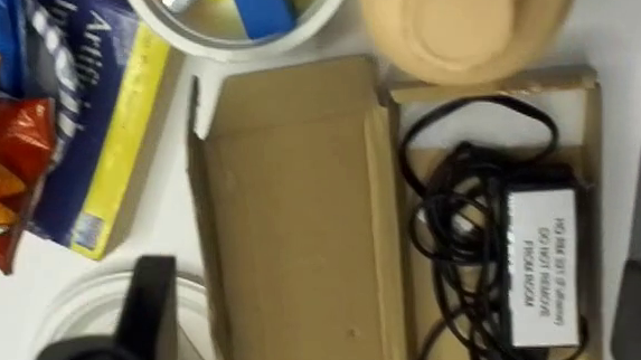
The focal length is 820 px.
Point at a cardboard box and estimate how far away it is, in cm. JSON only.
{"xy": [318, 276], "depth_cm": 52.6}
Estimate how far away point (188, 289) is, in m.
0.619
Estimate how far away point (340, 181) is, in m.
0.518
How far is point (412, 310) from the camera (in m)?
0.573
